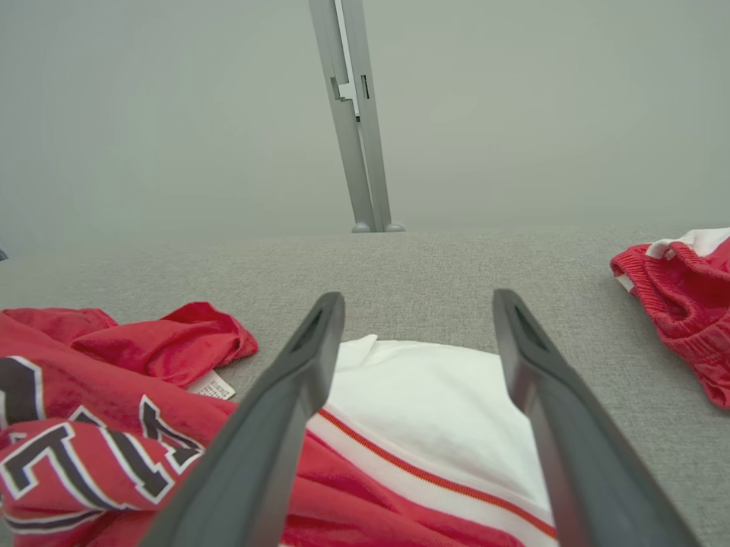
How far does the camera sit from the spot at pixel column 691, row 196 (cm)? 56.1 centimetres
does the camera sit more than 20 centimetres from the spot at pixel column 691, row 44 yes
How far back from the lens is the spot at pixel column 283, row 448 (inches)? 2.7 inches
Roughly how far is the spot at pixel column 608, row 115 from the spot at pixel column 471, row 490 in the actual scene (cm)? 59.7 centimetres
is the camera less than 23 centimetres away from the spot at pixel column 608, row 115 no
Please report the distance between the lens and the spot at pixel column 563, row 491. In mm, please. 60 millimetres
